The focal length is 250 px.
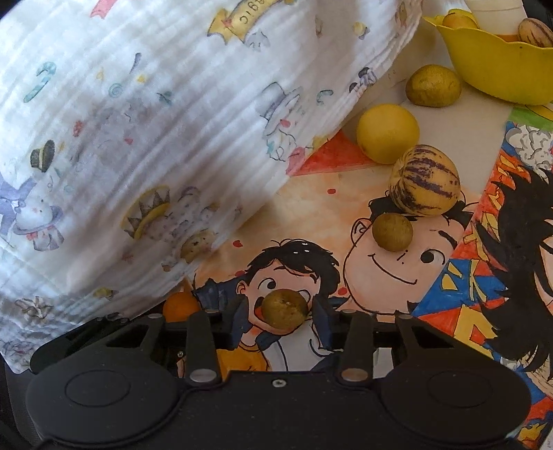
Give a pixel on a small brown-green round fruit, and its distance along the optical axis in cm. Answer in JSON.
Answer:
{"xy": [284, 308], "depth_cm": 15.2}

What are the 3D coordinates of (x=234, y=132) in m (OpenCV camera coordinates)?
(-0.026, -0.061, 0.142)

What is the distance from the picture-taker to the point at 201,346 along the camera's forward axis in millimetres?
70

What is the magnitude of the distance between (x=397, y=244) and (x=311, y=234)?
7.1cm

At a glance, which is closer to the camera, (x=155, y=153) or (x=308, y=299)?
(x=155, y=153)

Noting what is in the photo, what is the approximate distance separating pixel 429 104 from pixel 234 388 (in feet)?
1.037

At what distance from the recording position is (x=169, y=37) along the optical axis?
0.092m

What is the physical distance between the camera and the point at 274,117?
0.501ft

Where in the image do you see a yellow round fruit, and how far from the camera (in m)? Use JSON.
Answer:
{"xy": [387, 133], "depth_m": 0.184}

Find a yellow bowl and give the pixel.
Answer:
(498, 65)

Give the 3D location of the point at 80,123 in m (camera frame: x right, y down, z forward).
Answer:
(-0.097, -0.055, 0.089)

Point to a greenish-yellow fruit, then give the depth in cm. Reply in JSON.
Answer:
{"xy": [432, 89], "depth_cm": 21.4}

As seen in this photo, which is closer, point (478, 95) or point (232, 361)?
point (232, 361)

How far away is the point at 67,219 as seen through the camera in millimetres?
105

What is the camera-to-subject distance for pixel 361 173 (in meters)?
0.221

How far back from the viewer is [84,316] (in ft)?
0.450

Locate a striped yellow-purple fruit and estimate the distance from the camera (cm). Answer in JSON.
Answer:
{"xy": [425, 185], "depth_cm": 13.8}

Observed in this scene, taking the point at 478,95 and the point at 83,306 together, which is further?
the point at 478,95

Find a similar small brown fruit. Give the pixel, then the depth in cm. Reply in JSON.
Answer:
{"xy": [392, 232], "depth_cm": 15.6}

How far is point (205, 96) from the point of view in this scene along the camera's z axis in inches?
4.74

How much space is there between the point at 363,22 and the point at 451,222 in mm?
185

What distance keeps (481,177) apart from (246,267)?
0.695 ft

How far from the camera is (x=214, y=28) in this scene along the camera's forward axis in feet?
0.332
